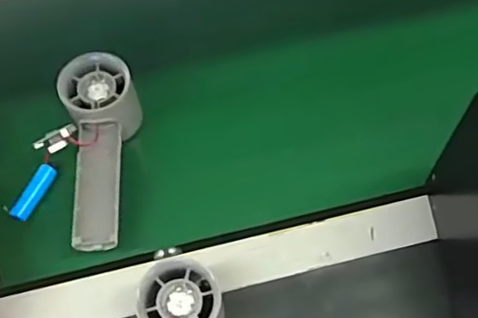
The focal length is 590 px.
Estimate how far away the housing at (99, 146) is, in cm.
48.0
